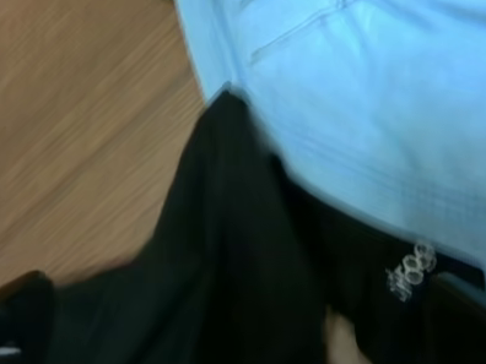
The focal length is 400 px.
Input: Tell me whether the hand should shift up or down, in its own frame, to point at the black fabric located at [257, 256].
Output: down
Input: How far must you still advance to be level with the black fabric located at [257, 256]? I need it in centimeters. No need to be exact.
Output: approximately 7 centimetres
